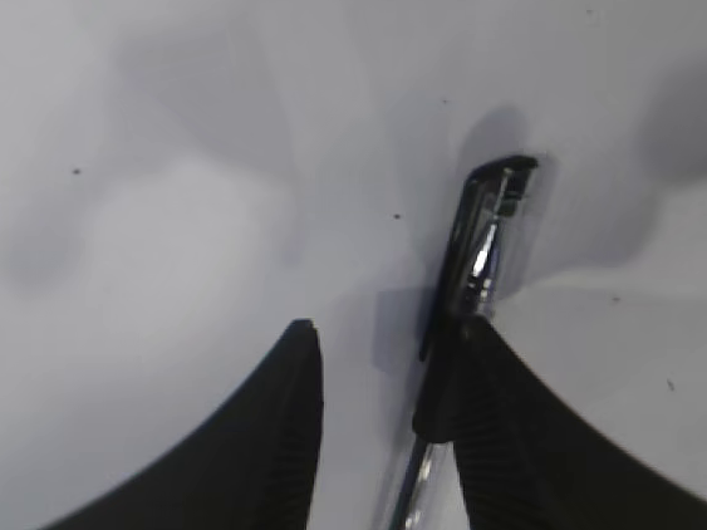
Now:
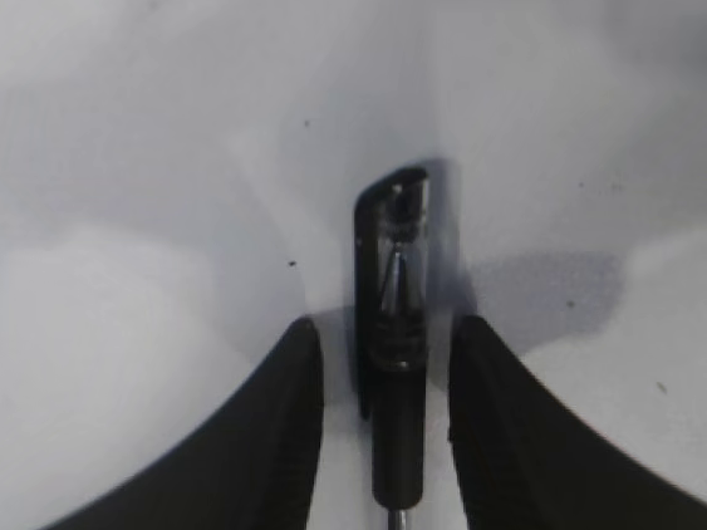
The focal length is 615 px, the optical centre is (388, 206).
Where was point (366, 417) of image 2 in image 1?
[422, 359]
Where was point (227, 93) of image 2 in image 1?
[387, 62]
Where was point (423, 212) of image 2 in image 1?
[525, 195]
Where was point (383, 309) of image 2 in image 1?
[469, 267]
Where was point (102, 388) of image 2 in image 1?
[206, 288]
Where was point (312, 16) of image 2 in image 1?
[473, 16]
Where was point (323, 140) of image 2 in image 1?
[452, 118]
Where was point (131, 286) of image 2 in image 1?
[258, 205]
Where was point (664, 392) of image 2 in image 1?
[672, 391]
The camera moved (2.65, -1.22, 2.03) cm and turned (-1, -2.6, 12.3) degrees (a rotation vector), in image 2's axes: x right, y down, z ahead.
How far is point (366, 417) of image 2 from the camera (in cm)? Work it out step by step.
Match in image 1: (422, 359)
Lens distortion: small
With the camera's turn undone = (422, 359) rotated by (1, 2.6, -12.3) degrees = (480, 335)
Shift in x = 480 − 366 = 114 px
Pixels from centre = 480 − 388 = 92 px
Depth = (focal length × move right − pixels from centre × move ahead) / shift = (615 × 2.65 − 92 × 2.03) / 114 = (1629.75 − 186.76) / 114 = 1442.99 / 114 = 12.7 cm
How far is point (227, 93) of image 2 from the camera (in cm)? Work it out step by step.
Match in image 1: (387, 62)
Lens distortion: small
With the camera's turn undone = (387, 62) rotated by (1, 2.6, -12.3) degrees = (383, 51)
Shift in x = 383 − 227 = 156 px
Pixels from centre = 383 − 388 = -5 px
Depth = (focal length × move right − pixels from centre × move ahead) / shift = (615 × 2.65 − (-5) × 2.03) / 156 = (1629.75 − (-10.15)) / 156 = 1639.9 / 156 = 10.5 cm
